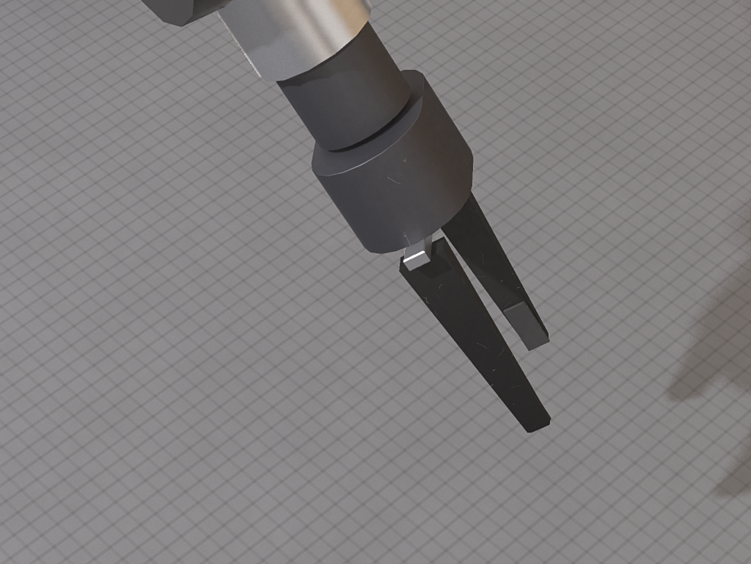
Query: What's the distance from my viewpoint to pixel <298, 549>? Roughly is fine.
Result: Around 1006mm.
Query: What's the distance from my viewpoint to pixel <631, 154>? Roughly is fine.
Result: Around 1193mm.
Query: What's the distance from my viewpoint to pixel <523, 93>? Roughly is fine.
Result: Around 1229mm.
Query: What's the distance from my viewpoint to pixel <383, 225>? Roughly is fine.
Result: Around 885mm.
Query: What's the distance from my viewpoint to pixel <479, 274>? Roughly is fine.
Result: Around 979mm.
Query: What's the distance from my viewpoint to pixel <473, 221>? Roughly is fine.
Result: Around 964mm.
Query: Depth reading at pixel <373, 280>? Roughly is fine.
Result: The camera is 1127mm from pixel <373, 280>.
